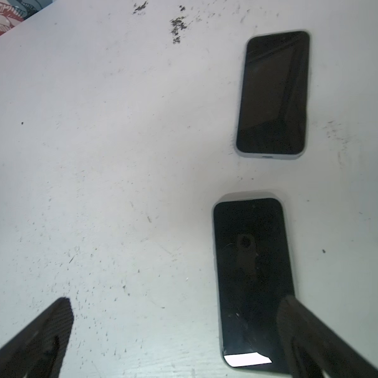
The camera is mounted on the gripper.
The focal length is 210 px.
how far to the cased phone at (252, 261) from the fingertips The fingertips are 14.4 centimetres from the cased phone at (252, 261).
